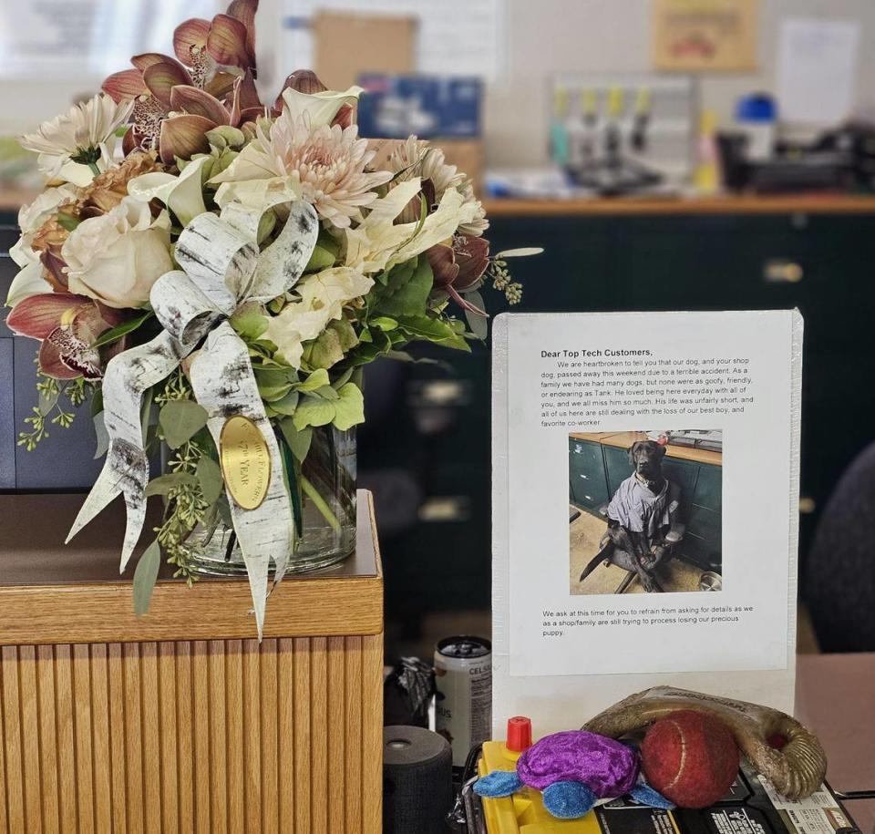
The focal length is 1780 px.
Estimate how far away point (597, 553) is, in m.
1.406
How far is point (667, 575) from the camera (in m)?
1.411
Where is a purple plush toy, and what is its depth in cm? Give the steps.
Pixel: (574, 774)
Edges: (478, 779), (673, 805)
Span in the image = sqrt((673 - 478)^2 + (805 - 779)^2) = 197 px
Physical span ≈ 14.4 cm
Distance = focal length * physical span / span in the image = 1780 * 14.4 / 197 = 130.1 cm
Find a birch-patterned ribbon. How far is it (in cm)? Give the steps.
Pixel: (212, 372)
Edges: (234, 204), (260, 634)
Span in the image = sqrt((260 - 234)^2 + (634 - 204)^2) = 431 px
Physical span ≈ 29.5 cm
Distance = focal length * physical span / span in the image = 1780 * 29.5 / 431 = 121.8 cm
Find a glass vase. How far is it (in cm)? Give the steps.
Pixel: (314, 513)
Edges: (203, 573), (355, 473)
Span in the image = sqrt((355 - 203)^2 + (573 - 473)^2) = 182 px
Physical span ≈ 13.3 cm
Distance = focal length * physical span / span in the image = 1780 * 13.3 / 182 = 130.1 cm
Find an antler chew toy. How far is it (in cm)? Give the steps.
Pixel: (742, 723)
Edges: (611, 706), (826, 763)
Span in the image = sqrt((826 - 611)^2 + (763 - 706)^2) = 222 px
Physical span ≈ 16.8 cm
Distance = focal length * physical span / span in the image = 1780 * 16.8 / 222 = 134.7 cm
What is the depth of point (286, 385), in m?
1.239
